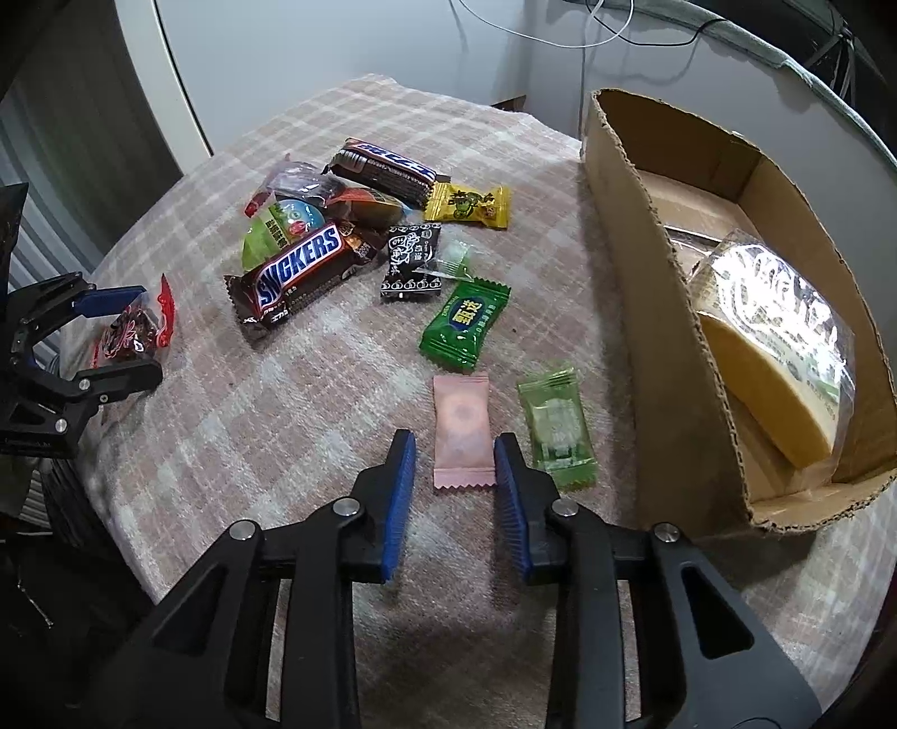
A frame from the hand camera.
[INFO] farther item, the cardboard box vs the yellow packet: The yellow packet.
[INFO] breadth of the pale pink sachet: 2 centimetres.
